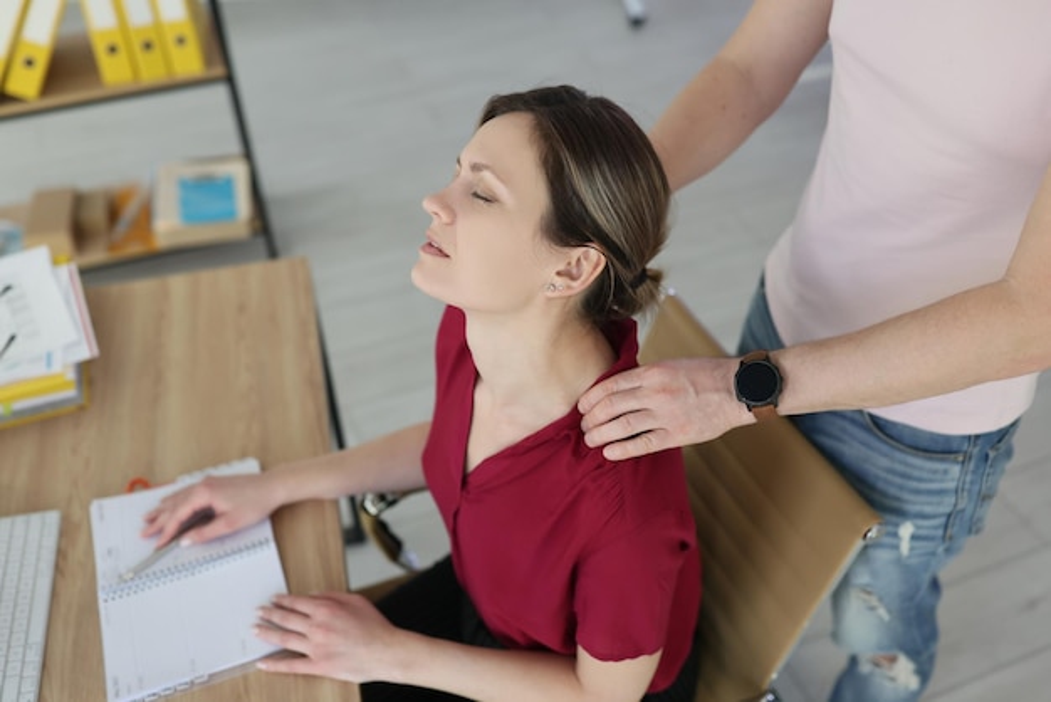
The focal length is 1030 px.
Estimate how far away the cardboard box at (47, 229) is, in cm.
302.9
